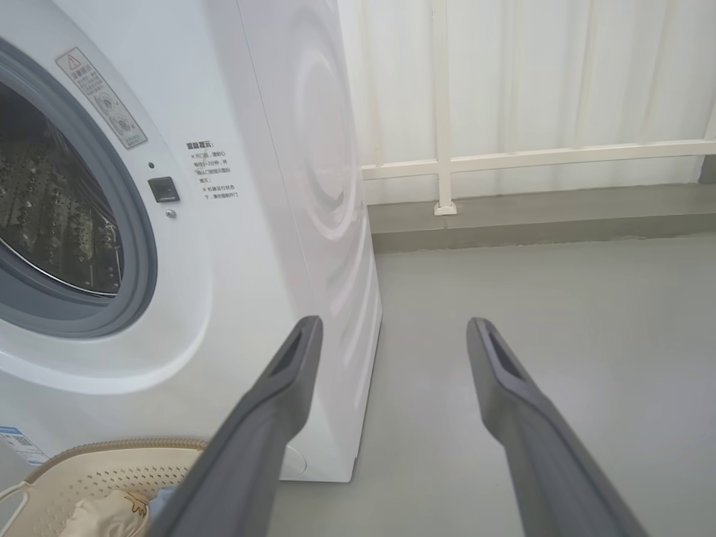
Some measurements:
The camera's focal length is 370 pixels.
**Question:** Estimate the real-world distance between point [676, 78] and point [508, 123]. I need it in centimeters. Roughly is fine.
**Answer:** 46

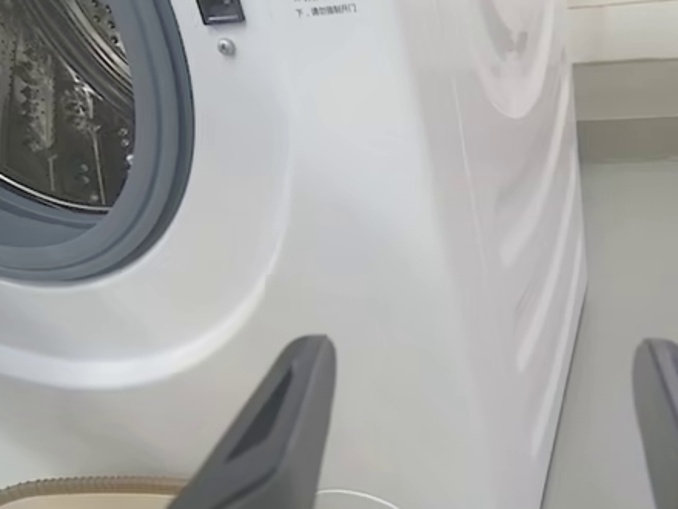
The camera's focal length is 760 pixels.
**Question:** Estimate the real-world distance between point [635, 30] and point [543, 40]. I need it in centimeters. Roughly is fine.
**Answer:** 74

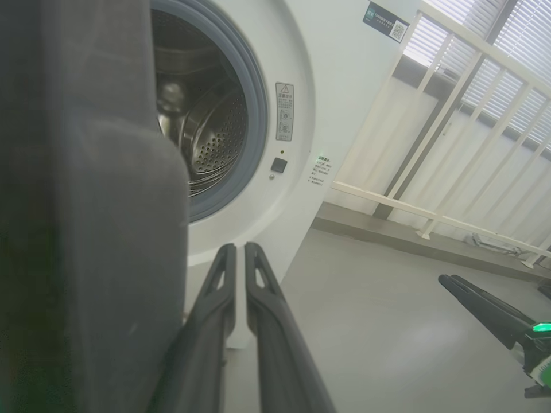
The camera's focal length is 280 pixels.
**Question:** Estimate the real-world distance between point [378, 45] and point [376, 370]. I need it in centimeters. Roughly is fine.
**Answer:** 80

